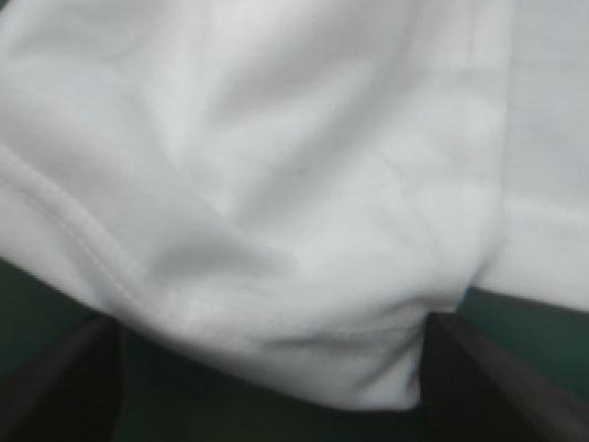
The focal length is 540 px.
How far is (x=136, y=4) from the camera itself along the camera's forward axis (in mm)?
128

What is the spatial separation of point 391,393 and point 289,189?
0.050 m

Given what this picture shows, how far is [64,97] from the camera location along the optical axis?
0.122 m

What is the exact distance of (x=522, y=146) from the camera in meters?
0.120

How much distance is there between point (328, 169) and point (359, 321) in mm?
34

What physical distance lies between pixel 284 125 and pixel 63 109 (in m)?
0.050

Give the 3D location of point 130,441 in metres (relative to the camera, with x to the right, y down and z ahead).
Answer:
(-0.039, 0.052, 0.128)

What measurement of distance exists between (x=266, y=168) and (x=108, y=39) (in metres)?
0.050

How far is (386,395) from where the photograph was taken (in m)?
0.120

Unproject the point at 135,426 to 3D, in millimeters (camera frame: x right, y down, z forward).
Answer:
(-37, 48, 128)

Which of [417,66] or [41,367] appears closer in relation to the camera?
[41,367]

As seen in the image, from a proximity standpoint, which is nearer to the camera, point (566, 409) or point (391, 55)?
point (566, 409)

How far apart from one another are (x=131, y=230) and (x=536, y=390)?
8.2cm

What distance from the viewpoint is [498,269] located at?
0.395 ft

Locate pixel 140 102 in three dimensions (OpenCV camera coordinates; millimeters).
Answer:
(-36, -28, 125)

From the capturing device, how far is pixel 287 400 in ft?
0.411

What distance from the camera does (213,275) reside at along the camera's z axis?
11.5 cm

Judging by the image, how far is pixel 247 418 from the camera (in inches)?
4.96

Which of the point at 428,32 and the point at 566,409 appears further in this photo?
the point at 428,32

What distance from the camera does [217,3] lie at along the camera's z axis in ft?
0.415

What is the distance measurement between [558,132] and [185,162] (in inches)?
3.21
